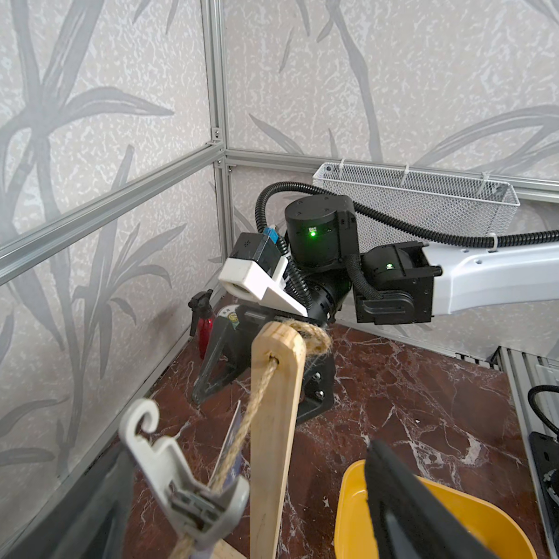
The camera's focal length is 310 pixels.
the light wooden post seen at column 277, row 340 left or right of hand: right
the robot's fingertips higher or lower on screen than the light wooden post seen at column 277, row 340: lower
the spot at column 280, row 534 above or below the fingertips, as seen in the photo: below
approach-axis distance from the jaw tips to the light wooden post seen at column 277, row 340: 7.0 cm
